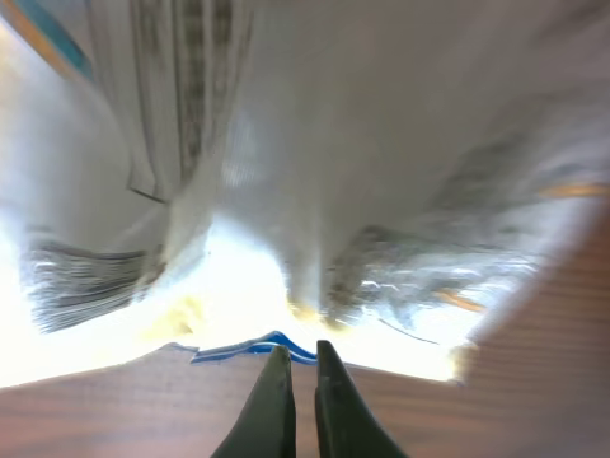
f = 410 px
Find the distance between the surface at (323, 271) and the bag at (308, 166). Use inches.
approx. 1.3 inches
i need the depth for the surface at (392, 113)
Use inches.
approx. 3.7 inches
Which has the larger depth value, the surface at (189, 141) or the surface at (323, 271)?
the surface at (323, 271)
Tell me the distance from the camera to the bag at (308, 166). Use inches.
approx. 4.0 inches
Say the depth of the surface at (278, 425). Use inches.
approx. 2.4 inches
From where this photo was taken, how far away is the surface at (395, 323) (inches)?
approx. 5.2 inches
